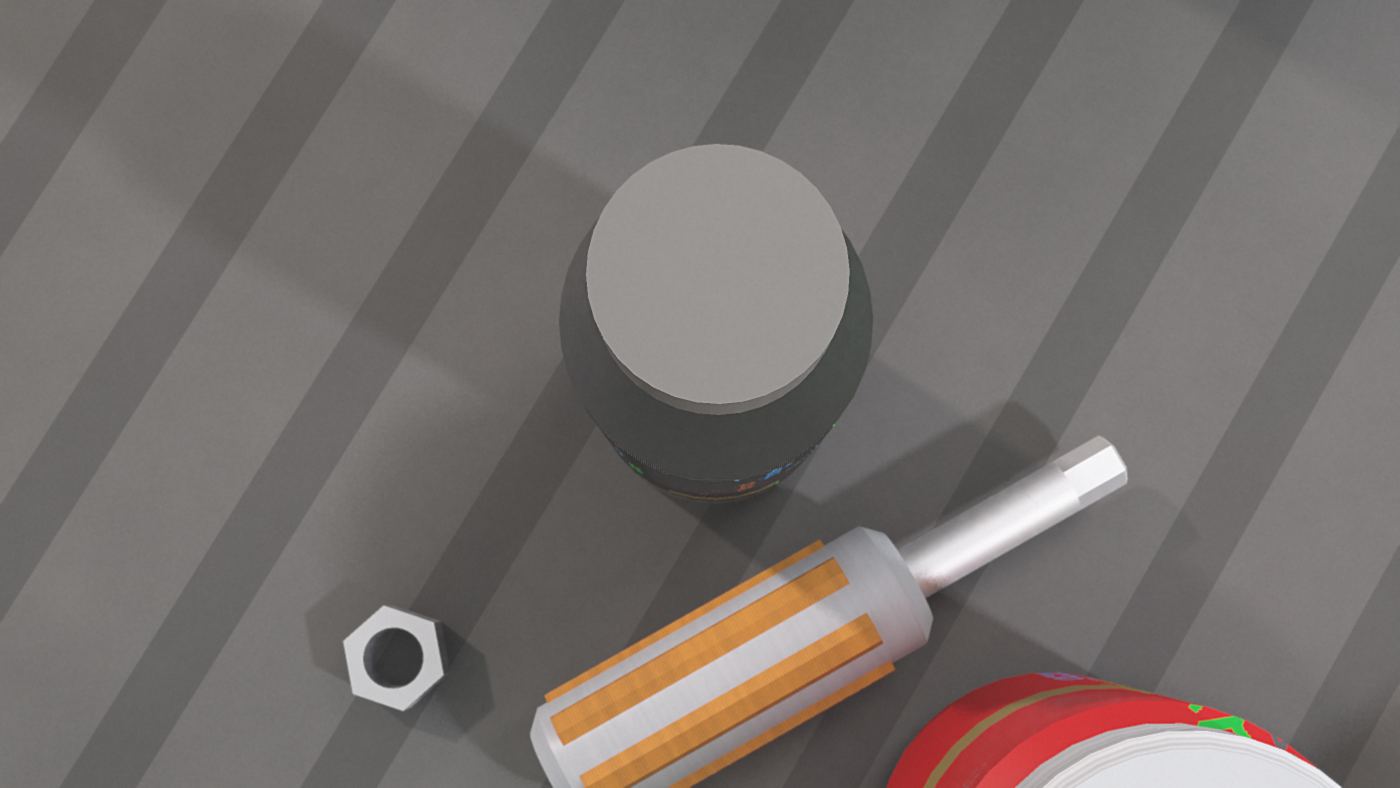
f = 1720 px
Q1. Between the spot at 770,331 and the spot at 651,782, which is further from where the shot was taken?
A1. I'd go with the spot at 651,782.

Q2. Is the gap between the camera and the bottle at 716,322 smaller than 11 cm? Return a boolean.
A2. false

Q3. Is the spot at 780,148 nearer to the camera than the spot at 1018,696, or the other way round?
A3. The spot at 1018,696 is nearer the lens.

